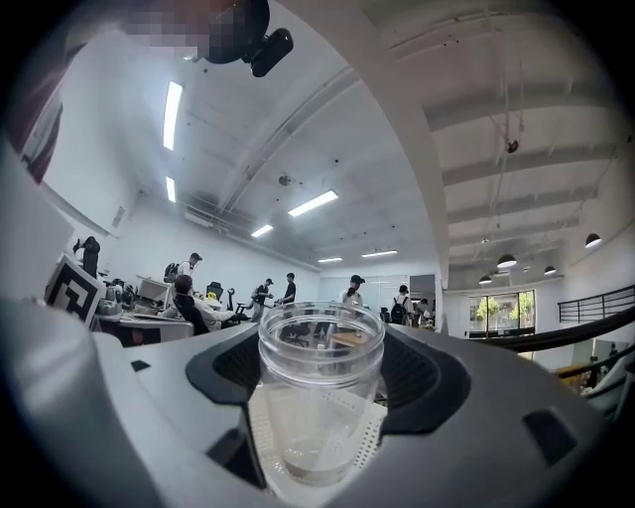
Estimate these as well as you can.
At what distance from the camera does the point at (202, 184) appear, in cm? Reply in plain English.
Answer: The range from the camera to the point at (202, 184) is 329 cm.
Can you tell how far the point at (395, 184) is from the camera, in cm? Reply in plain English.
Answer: The depth at the point at (395, 184) is 300 cm.
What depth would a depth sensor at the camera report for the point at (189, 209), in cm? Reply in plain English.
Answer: Looking through the camera, the point at (189, 209) is about 382 cm away.
